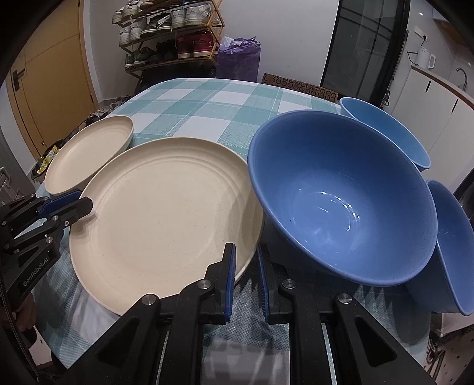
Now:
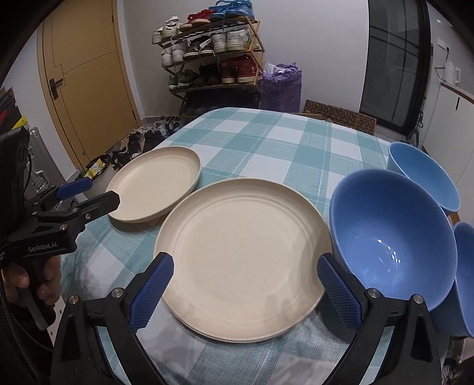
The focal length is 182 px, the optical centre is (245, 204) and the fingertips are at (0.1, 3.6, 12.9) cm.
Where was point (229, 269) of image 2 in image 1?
[145, 235]
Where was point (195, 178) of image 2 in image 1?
[123, 144]
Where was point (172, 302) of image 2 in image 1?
[85, 277]
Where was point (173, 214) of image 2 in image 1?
[94, 180]
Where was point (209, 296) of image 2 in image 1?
[124, 268]
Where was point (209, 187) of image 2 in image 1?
[132, 148]
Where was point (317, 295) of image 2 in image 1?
[246, 258]
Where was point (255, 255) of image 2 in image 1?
[175, 218]
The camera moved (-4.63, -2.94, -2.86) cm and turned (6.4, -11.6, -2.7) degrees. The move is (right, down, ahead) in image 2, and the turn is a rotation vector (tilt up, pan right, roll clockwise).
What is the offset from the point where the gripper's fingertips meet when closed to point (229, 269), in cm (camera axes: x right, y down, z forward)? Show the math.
Same point in image 1: (145, 235)
Lens distortion: too large to triangulate
Depth by eye ≈ 19.4 cm
Right of the camera ≈ -1.8 cm
Down from the camera ≈ 7.3 cm
Offset = (right, down, depth) - fingertips = (-1.8, 7.3, 19.4) - (0.1, 3.6, 12.9) = (-1.9, 3.7, 6.5) cm
Would the fingertips close on that exact spot? no
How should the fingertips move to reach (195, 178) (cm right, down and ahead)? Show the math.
Same point in image 1: (123, 144)
Lens distortion: too large to triangulate
Depth by eye ≈ 29.7 cm
Right of the camera ≈ -8.5 cm
Down from the camera ≈ -4.4 cm
Offset = (right, down, depth) - fingertips = (-8.5, -4.4, 29.7) - (0.1, 3.6, 12.9) = (-8.6, -8.0, 16.8) cm
Would the fingertips close on that exact spot? no
